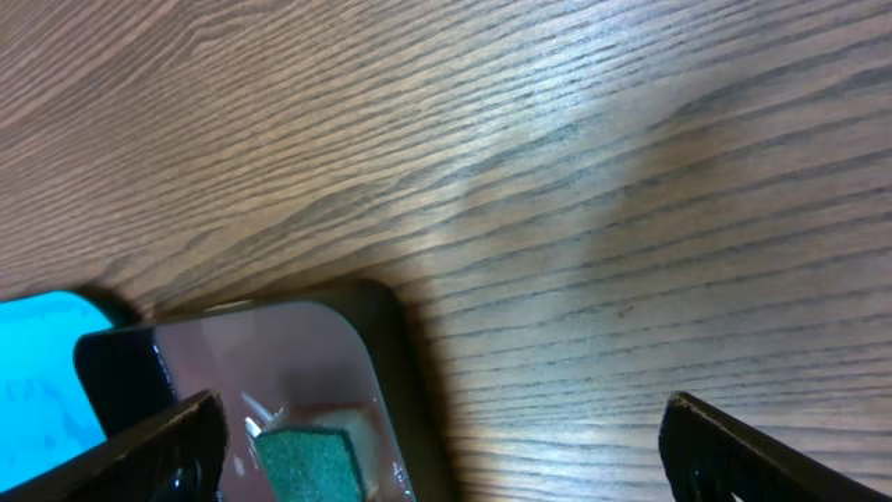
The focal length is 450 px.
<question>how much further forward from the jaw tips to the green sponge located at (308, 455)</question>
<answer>3.0 inches</answer>
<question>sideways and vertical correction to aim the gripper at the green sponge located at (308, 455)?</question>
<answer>Left by 2.4 inches, down by 4.0 inches</answer>
